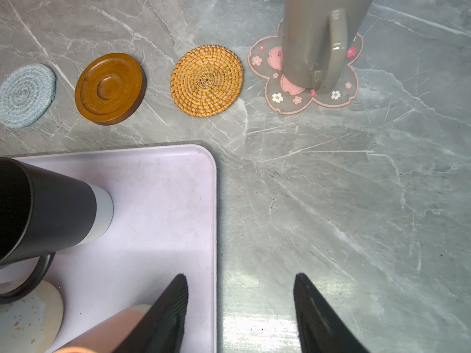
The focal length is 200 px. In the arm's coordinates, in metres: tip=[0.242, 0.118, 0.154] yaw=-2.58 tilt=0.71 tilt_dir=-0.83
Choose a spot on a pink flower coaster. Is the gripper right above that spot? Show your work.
Pink flower coaster: pixel (289, 98)
Spot straight below the gripper: (257, 246)
Gap right in the picture ≈ 0.046 m
Gap up in the picture ≈ 0.175 m
Picture right, in the arm's axes = (cos(yaw), sin(yaw)) = (cos(-2.58), sin(-2.58)) = (-0.846, -0.533)
Picture up, in the arm's axes = (-sin(yaw), cos(yaw)) = (0.533, -0.846)
Move = gap right × picture right + gap up × picture up = 0.046 × (-0.846, -0.533) + 0.175 × (0.533, -0.846) = (0.054, -0.173) m
Goal = tip + move = (0.242, 0.118) + (0.054, -0.173) = (0.296, -0.055) m
Distance to move = √(0.054² + (-0.173)²) = 0.181 m
Lined up (within 0.02 m)? 0.181 ≥ 0.02, so no
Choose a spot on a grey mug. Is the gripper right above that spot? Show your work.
Grey mug: pixel (322, 23)
Spot straight below the gripper: (257, 246)
Gap right in the picture ≈ 0.068 m
Gap up in the picture ≈ 0.184 m
Picture right, in the arm's axes = (cos(yaw), sin(yaw)) = (cos(-2.58), sin(-2.58)) = (-0.846, -0.533)
Picture up, in the arm's axes = (-sin(yaw), cos(yaw)) = (0.533, -0.846)
Move = gap right × picture right + gap up × picture up = 0.068 × (-0.846, -0.533) + 0.184 × (0.533, -0.846) = (0.041, -0.192) m
Goal = tip + move = (0.242, 0.118) + (0.041, -0.192) = (0.283, -0.074) m
Distance to move = √(0.041² + (-0.192)²) = 0.196 m
Lined up (within 0.02 m)? 0.196 ≥ 0.02, so no
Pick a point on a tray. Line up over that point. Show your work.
Tray: pixel (110, 274)
Spot straight below the gripper: (257, 246)
Gap right in the picture ≈ -0.183 m
Gap up in the picture ≈ -0.033 m
Picture right, in the arm's axes = (cos(yaw), sin(yaw)) = (cos(-2.58), sin(-2.58)) = (-0.846, -0.533)
Picture up, in the arm's axes = (-sin(yaw), cos(yaw)) = (0.533, -0.846)
Move = gap right × picture right + gap up × picture up = -0.183 × (-0.846, -0.533) + (-0.033) × (0.533, -0.846) = (0.137, 0.125) m
Goal = tip + move = (0.242, 0.118) + (0.137, 0.125) = (0.379, 0.243) m
Distance to move = √(0.137² + 0.125²) = 0.185 m
Already lined up (within 0.02 m)? 0.185 ≥ 0.02, so no
